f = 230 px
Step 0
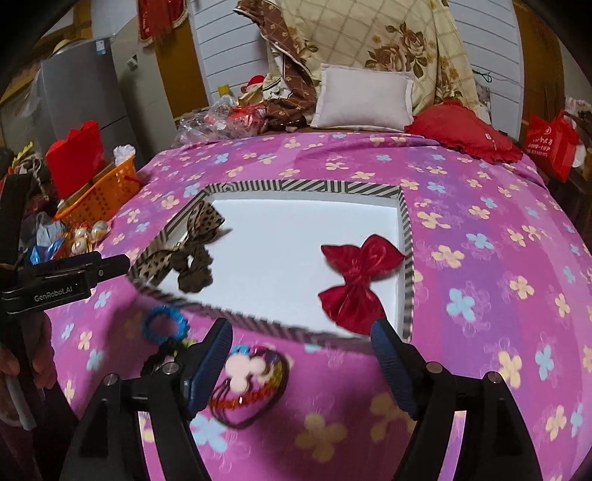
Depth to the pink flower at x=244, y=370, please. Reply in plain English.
Around 17.2 centimeters.
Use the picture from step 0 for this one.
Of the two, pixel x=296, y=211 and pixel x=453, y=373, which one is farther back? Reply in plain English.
I think pixel x=296, y=211.
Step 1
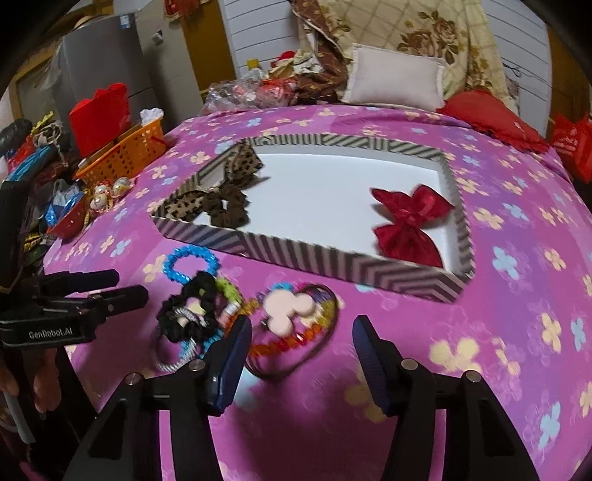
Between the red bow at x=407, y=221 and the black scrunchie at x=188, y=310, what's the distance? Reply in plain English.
Straight line: 20.6 centimeters.
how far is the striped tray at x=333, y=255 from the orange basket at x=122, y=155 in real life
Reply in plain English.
Looks like 65.3 centimeters.
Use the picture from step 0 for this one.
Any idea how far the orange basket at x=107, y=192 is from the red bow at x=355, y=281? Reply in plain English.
Just about 70.1 centimeters.
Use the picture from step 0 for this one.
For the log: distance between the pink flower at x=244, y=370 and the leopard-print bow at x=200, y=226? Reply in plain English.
roughly 20.5 centimeters
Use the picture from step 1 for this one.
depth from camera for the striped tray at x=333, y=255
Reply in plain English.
About 15.8 centimeters.
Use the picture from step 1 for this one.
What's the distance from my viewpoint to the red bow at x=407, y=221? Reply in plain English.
The depth is 18.5 centimeters.
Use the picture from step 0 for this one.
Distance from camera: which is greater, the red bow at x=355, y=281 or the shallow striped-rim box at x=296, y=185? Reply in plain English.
The shallow striped-rim box lies farther out.
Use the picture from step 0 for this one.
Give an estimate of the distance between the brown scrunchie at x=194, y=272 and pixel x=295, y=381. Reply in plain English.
roughly 16.8 centimeters
